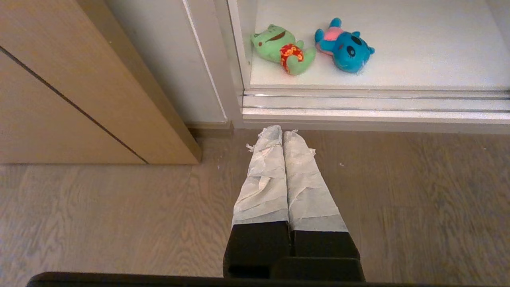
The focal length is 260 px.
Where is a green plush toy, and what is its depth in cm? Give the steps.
Location: (277, 47)
Opposite edges: (257, 33), (309, 65)
Apparent size = sqrt((309 - 257)**2 + (65 - 33)**2) = 61 px
Actual size ~ 18.2 cm
Depth = focal length * actual size / apparent size = 260 * 18.2 / 61 = 77.6 cm
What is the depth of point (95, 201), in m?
0.758
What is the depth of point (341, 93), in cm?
76.0
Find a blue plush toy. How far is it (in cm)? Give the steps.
Location: (339, 43)
Opposite edges: (327, 30), (365, 64)
Apparent size = sqrt((365 - 327)**2 + (64 - 30)**2) = 51 px
Actual size ~ 14.9 cm
Depth = focal length * actual size / apparent size = 260 * 14.9 / 51 = 76.0 cm
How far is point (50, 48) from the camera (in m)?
0.359
